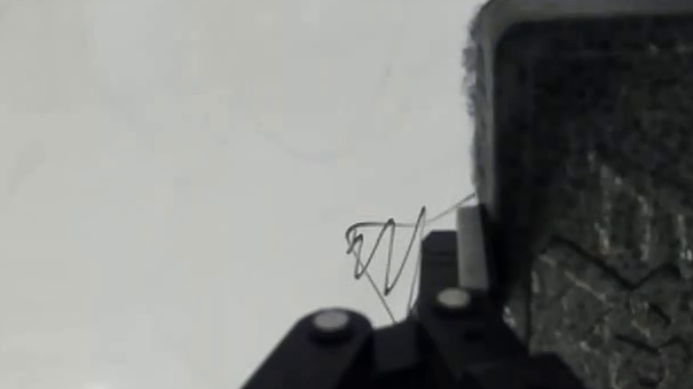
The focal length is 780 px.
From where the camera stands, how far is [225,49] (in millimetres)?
331

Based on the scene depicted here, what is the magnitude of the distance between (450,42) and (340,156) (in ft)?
0.209

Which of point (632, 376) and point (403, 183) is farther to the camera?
point (403, 183)

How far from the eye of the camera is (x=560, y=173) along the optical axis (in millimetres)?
143

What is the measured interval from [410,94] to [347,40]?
34 millimetres

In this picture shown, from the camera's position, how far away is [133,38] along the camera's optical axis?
1.139 feet

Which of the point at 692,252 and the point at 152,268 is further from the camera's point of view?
the point at 152,268

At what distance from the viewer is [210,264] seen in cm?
34.7

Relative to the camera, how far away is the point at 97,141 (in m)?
0.361

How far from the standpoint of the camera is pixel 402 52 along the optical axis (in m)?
0.301

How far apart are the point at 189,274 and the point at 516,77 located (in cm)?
24.0

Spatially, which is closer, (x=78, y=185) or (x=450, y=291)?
(x=450, y=291)

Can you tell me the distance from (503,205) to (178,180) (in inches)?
8.83

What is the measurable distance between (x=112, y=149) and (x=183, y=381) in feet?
0.348

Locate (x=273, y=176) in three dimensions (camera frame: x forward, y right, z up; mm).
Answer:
(330, -29, 8)

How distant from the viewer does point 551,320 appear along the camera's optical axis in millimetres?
152

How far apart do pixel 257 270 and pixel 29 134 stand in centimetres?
12.5

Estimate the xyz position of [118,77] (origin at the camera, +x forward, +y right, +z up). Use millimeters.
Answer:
(353, -96, 51)

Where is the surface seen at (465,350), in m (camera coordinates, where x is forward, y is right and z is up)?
(0.113, 0.017, -0.023)

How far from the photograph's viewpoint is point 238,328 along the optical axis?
1.132 ft

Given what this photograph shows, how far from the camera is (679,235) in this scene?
0.144 meters
